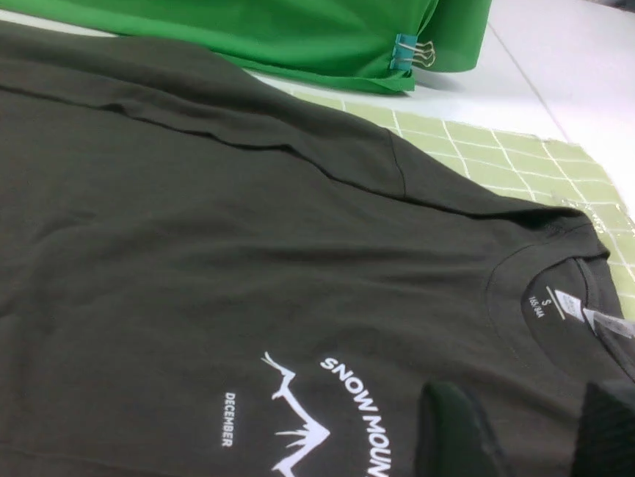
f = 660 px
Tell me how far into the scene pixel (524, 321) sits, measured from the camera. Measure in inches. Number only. 15.9
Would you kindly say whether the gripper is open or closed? The gripper appears to be open, with a gap between its two blurry dark fingers.
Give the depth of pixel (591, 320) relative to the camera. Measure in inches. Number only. 16.6
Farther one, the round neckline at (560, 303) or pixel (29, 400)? round neckline at (560, 303)
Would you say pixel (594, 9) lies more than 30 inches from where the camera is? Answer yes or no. yes
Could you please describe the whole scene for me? A dark T-shirt with a white mountain-style print and lettering is spread out on a white surface, partly over a light green sheet with a white grid. Behind it is bright green material with a binder clip on it, and two blurry dark gripper fingers show at the bottom edge.
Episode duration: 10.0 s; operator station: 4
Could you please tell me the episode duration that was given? 10.0 s
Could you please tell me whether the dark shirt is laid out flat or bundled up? The shirt is laid out mostly flat, with a few soft wrinkles.
